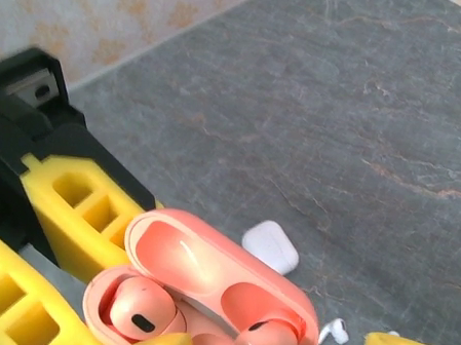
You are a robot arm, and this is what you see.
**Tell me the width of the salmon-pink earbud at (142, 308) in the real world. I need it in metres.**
0.016 m.

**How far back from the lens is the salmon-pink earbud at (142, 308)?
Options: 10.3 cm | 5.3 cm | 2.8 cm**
10.3 cm

